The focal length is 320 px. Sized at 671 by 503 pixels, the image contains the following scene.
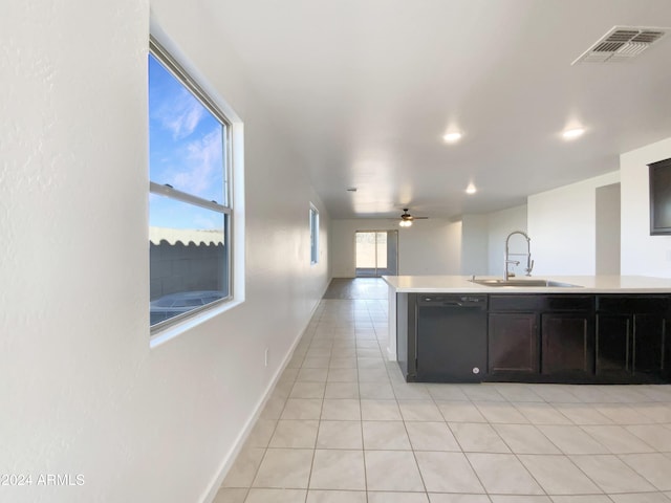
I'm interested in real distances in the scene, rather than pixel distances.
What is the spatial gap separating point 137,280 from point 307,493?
1.37 m

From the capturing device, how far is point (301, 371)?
10.6 feet

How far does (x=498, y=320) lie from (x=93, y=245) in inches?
117

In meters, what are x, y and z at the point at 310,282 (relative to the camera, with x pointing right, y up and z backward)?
(-0.44, -0.55, -5.74)

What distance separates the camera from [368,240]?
1264 centimetres

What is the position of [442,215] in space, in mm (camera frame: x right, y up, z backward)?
(3709, 1248, -11055)

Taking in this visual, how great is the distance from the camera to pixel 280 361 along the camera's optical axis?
3.14 m

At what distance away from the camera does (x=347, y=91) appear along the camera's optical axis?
2287mm

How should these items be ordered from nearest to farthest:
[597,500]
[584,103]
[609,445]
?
[597,500]
[609,445]
[584,103]

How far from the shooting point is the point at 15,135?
65cm

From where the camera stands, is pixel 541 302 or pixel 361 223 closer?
pixel 541 302

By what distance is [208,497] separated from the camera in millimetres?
1526

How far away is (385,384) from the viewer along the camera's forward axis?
115 inches

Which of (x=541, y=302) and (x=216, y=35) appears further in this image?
(x=541, y=302)

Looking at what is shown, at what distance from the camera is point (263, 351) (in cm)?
254

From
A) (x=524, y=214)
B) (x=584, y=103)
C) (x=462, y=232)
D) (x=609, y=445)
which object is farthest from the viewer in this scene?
(x=462, y=232)

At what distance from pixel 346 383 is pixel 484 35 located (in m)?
2.76

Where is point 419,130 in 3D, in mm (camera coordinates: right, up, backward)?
(804, 1154, -3053)

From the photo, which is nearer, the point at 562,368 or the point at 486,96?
the point at 486,96

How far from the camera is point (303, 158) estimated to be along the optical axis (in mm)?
4023

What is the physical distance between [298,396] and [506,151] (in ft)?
11.5

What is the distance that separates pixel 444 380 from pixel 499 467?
1.11 meters

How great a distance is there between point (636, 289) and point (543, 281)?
2.33 ft
